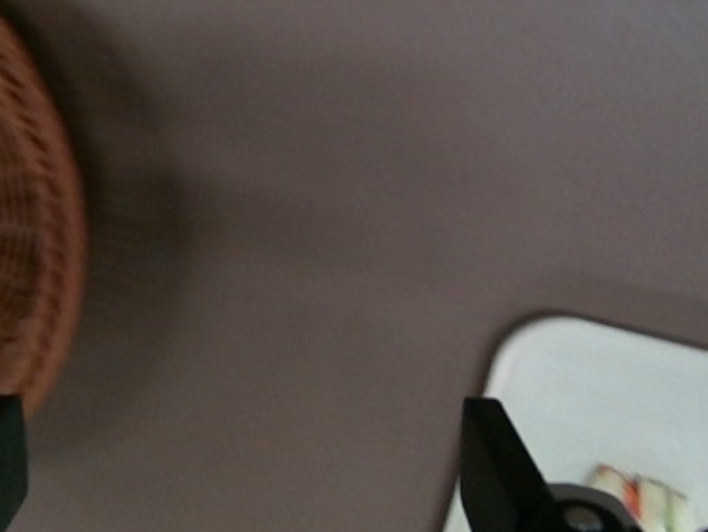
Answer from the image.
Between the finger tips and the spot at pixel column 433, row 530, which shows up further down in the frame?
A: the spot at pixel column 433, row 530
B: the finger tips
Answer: A: the spot at pixel column 433, row 530
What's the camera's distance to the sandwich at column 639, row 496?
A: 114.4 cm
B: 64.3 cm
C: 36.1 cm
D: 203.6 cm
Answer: C: 36.1 cm
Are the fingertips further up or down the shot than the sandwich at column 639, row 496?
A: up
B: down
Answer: A: up
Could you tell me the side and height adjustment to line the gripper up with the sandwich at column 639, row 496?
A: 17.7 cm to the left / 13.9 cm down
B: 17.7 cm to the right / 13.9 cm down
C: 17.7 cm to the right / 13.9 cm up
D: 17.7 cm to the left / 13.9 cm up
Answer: B: 17.7 cm to the right / 13.9 cm down
